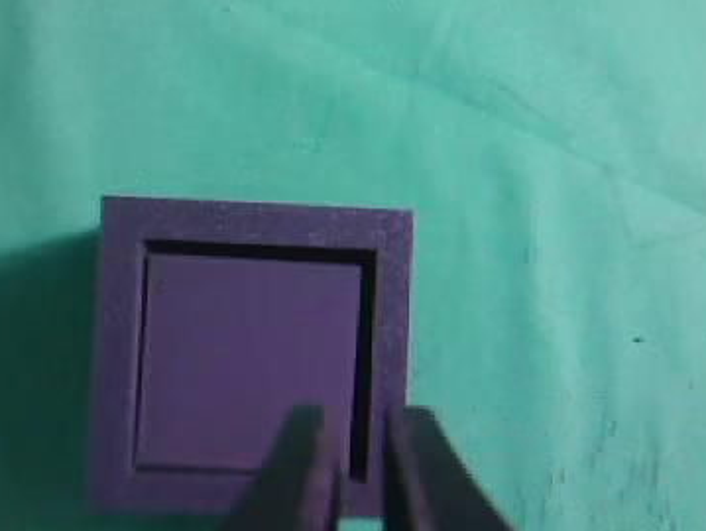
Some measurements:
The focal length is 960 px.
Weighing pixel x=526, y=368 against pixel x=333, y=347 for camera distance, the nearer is pixel x=333, y=347.
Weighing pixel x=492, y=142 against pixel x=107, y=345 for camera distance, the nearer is pixel x=107, y=345.
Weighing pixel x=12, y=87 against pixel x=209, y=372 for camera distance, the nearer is pixel x=209, y=372.
